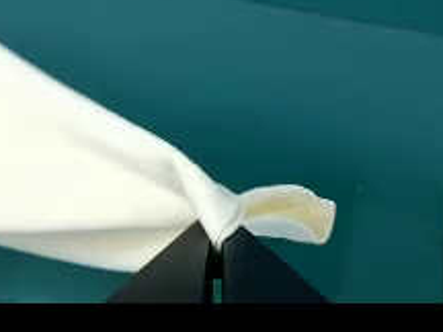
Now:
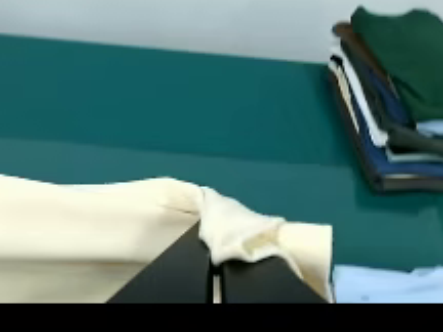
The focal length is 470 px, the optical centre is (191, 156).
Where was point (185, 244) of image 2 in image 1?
on the gripper
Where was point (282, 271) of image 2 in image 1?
on the gripper
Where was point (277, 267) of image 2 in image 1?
on the gripper
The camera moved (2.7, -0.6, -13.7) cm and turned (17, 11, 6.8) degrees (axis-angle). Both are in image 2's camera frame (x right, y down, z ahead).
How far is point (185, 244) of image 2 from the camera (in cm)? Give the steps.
Match in image 1: it moves with the camera, so can't triangulate
Estimated depth ≈ 13.9 cm
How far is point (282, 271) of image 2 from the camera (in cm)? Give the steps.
Match in image 1: it moves with the camera, so can't triangulate
Estimated depth ≈ 12.3 cm
